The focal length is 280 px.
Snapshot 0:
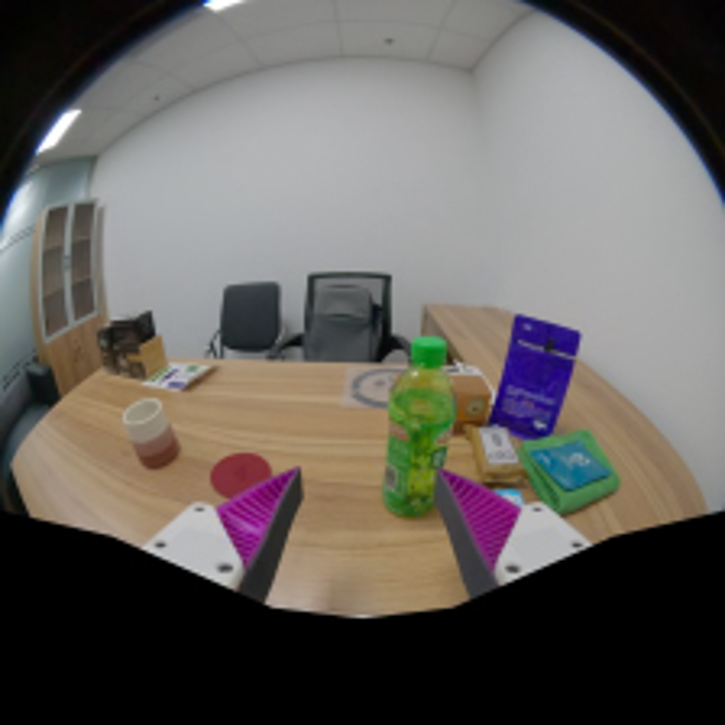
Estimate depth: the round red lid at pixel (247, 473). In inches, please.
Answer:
It's roughly 13 inches from the lens.
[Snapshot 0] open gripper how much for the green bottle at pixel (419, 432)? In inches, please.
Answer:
2 inches, roughly.
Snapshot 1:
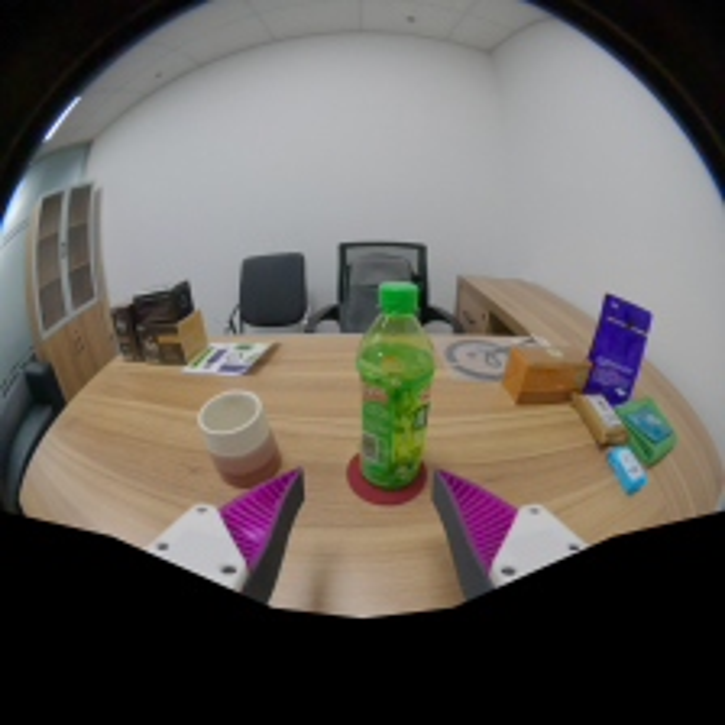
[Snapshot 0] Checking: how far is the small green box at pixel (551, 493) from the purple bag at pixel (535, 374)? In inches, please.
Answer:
8 inches
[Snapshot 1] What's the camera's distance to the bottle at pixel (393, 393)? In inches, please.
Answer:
It's roughly 8 inches from the lens.
